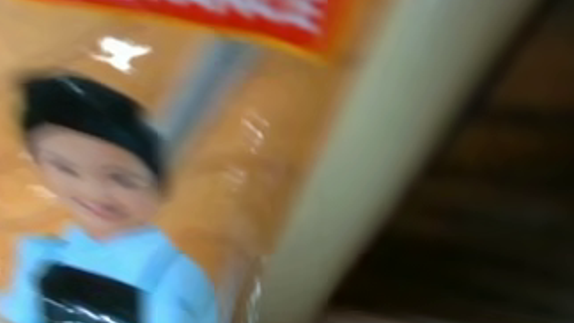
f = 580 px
**Question:** How much is the distance from pixel <475, 290> to pixel <96, 38> (cm)? Round it.
**Answer:** 6 centimeters.

**Question:** Can you tell how far pixel <342, 284> is from the camera (cm)? Round it.
**Answer:** 9 centimeters.

**Question:** Looking at this photo, what's the depth of pixel <96, 38> (cm)? Round it.
**Answer:** 8 centimeters.

**Question:** Which has the larger depth value, pixel <337, 93> or pixel <133, 236>?
**Answer:** Pixel <133, 236>.

**Question:** How much more distant than pixel <356, 189> is pixel <348, 311> (cm)? Round it.
**Answer:** 2 centimeters.

**Question:** What's the straight distance from pixel <337, 93> over to pixel <348, 311> (cm)? Round it.
**Answer:** 4 centimeters.

**Question:** what depth is pixel <475, 290> at
In cm, please. Round it.
**Answer:** 8 centimeters.

